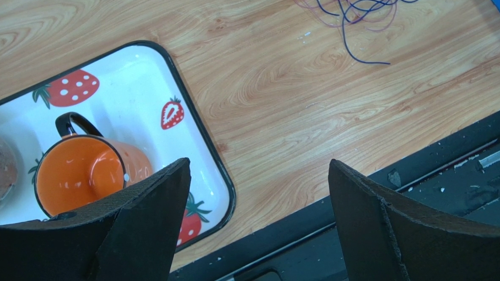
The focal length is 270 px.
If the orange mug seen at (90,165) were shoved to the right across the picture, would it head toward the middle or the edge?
the middle
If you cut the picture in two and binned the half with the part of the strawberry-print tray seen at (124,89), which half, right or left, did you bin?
left
